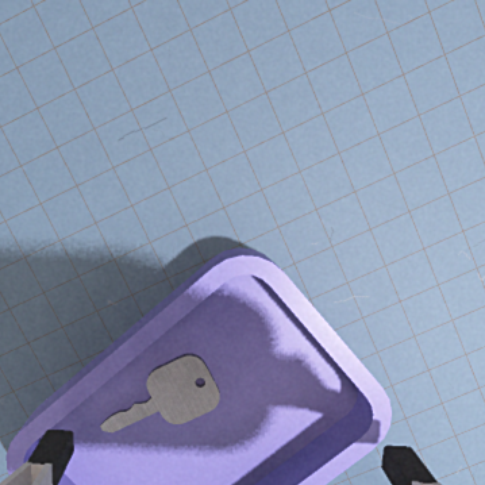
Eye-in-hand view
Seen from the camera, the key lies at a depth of 17.2 cm.
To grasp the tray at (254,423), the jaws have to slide right.
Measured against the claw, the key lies left.
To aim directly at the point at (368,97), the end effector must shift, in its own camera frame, up.
